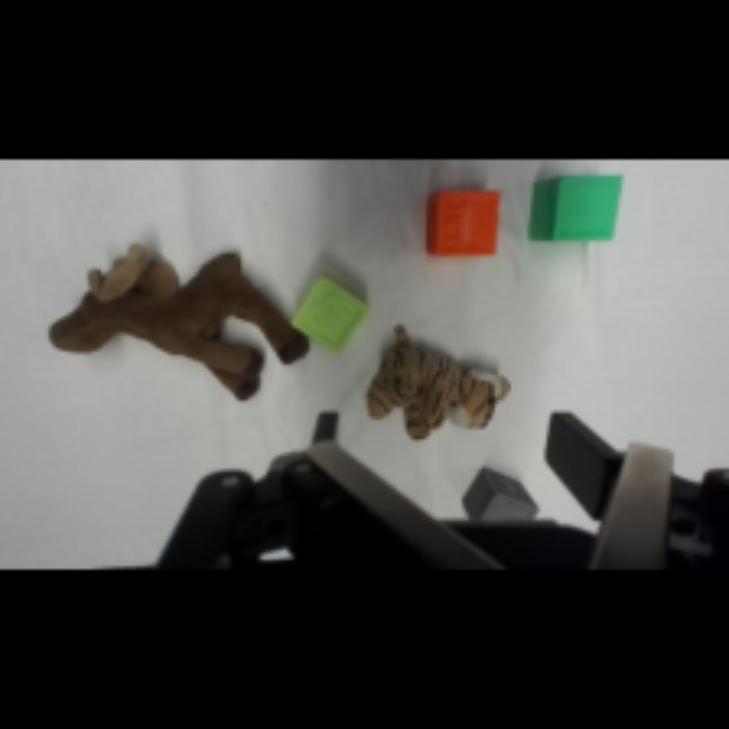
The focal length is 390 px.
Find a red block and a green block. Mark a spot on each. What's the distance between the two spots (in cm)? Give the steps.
Red block: at (463, 222), depth: about 34.4 cm
Green block: at (577, 206), depth: about 34.3 cm
Difference across the image: about 10.0 cm
Depth difference = 34.4 - 34.3 = 0.1 cm
Total distance = sqrt(difference across the image^2 + depth difference^2) = sqrt(10.0^2 + 0.1^2) = 10.0 cm
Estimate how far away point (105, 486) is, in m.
0.463
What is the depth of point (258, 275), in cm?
39.9
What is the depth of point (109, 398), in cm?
43.1
